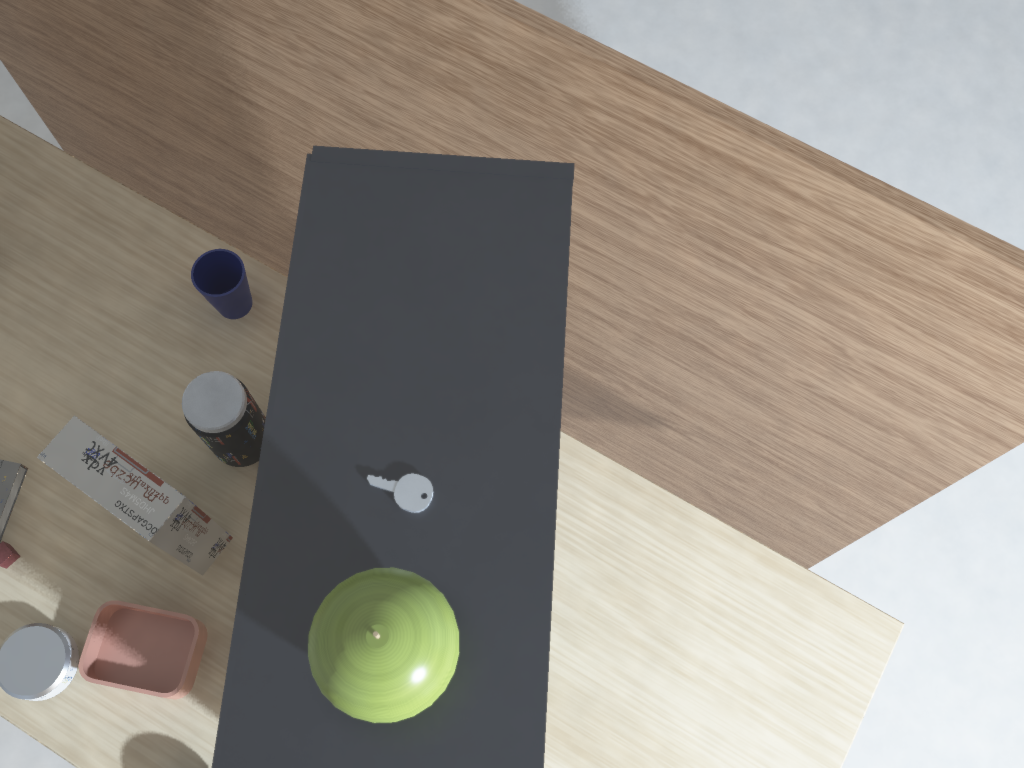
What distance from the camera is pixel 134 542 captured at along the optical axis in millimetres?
1244

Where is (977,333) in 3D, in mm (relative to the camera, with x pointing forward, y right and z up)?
(1074, 492, 53)

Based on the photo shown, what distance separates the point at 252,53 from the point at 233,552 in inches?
27.04

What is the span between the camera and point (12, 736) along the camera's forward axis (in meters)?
1.959

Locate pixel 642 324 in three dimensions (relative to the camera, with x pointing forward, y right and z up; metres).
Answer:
(1.481, 0.190, 0.087)

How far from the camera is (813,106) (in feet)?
8.213

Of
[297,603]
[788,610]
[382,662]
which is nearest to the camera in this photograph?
[382,662]

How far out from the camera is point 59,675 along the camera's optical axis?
3.787 ft

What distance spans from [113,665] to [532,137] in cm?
79.4

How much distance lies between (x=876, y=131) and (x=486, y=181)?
205.9 centimetres

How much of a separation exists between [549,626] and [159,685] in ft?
2.493

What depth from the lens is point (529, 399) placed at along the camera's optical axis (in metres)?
0.643

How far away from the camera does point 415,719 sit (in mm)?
575

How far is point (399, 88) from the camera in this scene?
4.200 feet

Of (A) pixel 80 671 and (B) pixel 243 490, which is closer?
(A) pixel 80 671

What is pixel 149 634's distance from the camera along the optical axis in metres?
1.203

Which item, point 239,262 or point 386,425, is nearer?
point 386,425

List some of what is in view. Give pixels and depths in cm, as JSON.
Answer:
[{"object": "tray", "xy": [143, 649], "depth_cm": 119.7}, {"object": "jar", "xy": [225, 417], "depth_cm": 114.3}]
